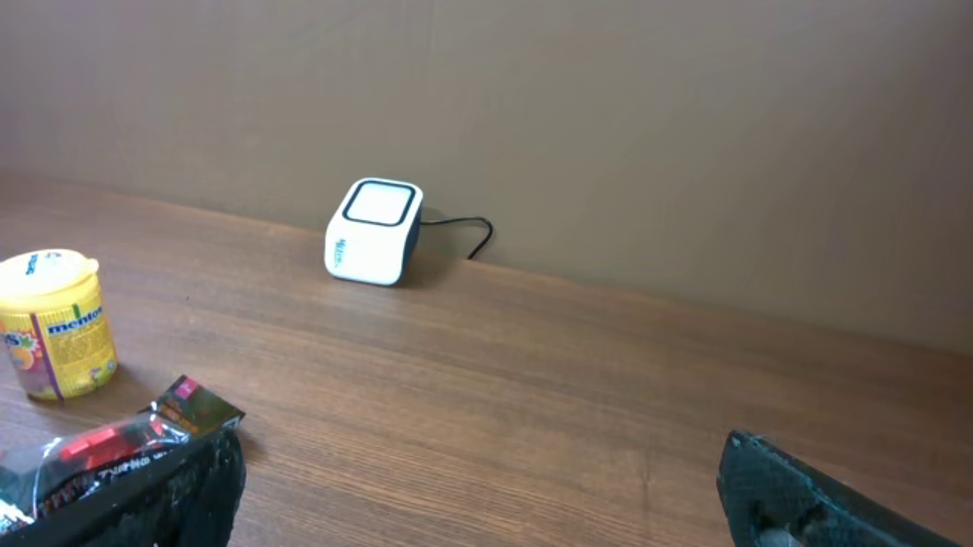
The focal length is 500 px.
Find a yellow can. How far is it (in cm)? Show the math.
Position in the image: (52, 312)
Endpoints: (40, 252), (68, 396)
Apparent size = sqrt((68 - 40)^2 + (396 - 252)^2) = 147 px
Actual size: about 10.2 cm
Distance = focal length * actual size / apparent size = 500 * 10.2 / 147 = 34.7 cm
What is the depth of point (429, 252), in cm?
65.3
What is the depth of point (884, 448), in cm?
40.5
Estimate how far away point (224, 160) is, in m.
0.68
